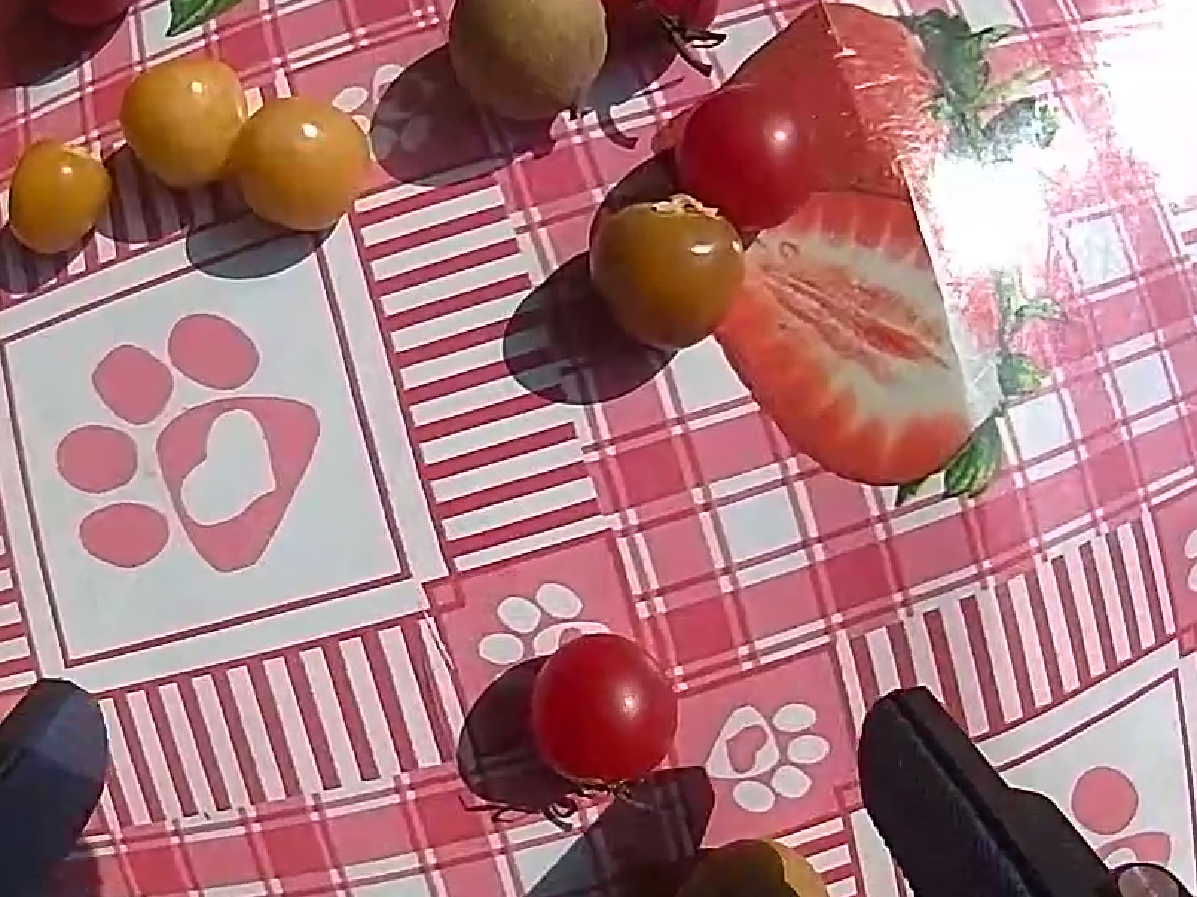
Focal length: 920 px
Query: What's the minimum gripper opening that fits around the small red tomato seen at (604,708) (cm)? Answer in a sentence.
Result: The small red tomato seen at (604,708) is approximately 2.1 centimeters in width.
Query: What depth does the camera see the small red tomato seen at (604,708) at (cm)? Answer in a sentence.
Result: Along the camera's viewing axis, the small red tomato seen at (604,708) is 12.4 centimeters out.
